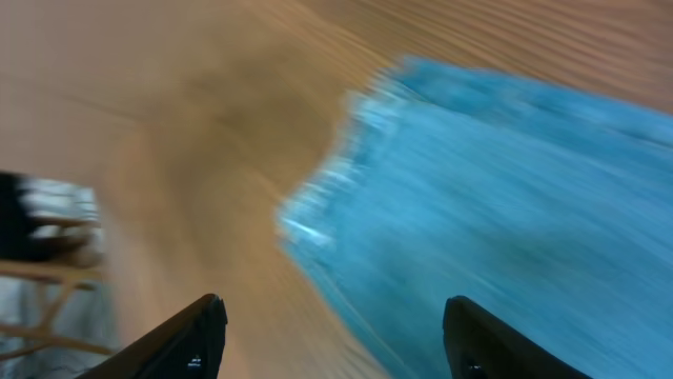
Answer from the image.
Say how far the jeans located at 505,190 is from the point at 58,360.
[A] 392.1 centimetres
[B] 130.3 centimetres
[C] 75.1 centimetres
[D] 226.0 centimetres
D
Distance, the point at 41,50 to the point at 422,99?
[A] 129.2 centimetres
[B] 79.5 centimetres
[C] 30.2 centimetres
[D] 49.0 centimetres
D
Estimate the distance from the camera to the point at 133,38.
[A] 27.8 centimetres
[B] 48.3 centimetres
B
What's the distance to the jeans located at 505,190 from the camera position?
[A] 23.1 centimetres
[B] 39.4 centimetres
A
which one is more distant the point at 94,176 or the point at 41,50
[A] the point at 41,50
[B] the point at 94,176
B
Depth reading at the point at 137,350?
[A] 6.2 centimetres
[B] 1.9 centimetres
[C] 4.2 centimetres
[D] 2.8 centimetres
A
